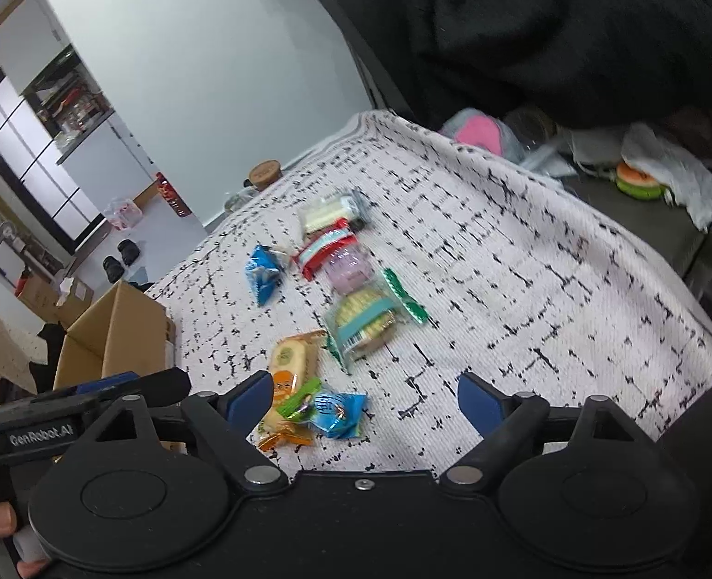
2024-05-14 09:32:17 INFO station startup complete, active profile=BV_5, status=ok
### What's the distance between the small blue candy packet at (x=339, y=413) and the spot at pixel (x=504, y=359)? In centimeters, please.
11.8 cm

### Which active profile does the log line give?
The active profile is BV_5.

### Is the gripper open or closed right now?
The gripper is open.

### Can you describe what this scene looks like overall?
Several small wrapped snacks and sweets are scattered on a white cloth with a black broken-line pattern, with a black gripper in the foreground. Behind it are a pale wall or panel and a room with a pair of dark shoes on the floor. Various small items and plastic bags sit on a dark surface to the right.

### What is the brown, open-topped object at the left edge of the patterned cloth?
A cardboard box

